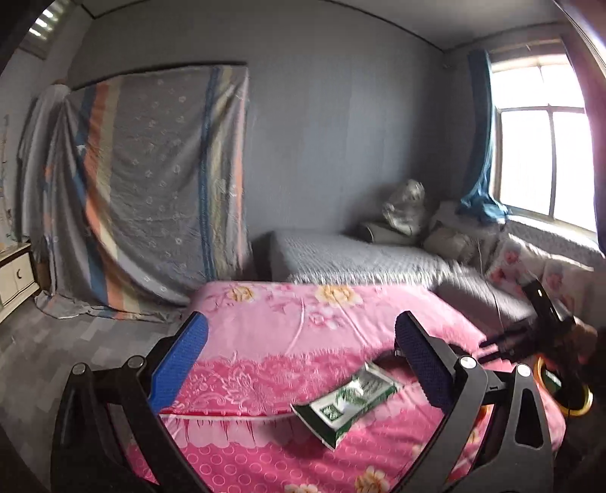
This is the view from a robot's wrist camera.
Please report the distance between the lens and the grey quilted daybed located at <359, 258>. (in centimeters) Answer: 143.2
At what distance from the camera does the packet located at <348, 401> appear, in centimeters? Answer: 27.4
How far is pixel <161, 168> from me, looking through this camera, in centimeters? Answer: 115.0
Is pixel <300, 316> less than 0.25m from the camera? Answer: No.
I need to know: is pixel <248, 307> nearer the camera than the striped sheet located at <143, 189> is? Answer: Yes.
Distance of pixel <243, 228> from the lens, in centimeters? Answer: 149.5
